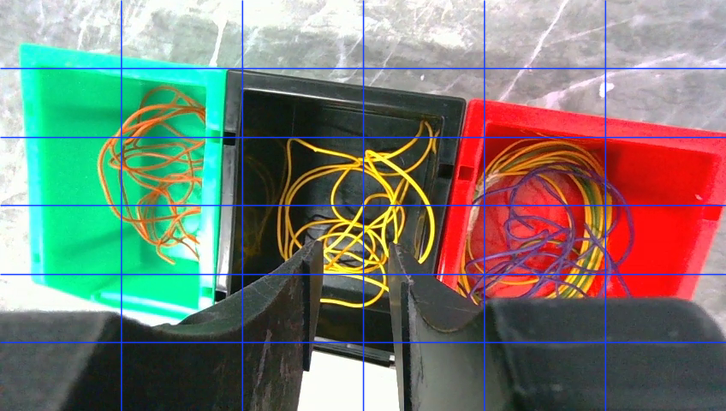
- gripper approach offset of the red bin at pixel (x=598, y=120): 56 mm.
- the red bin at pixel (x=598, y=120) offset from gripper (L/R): 110 mm right.
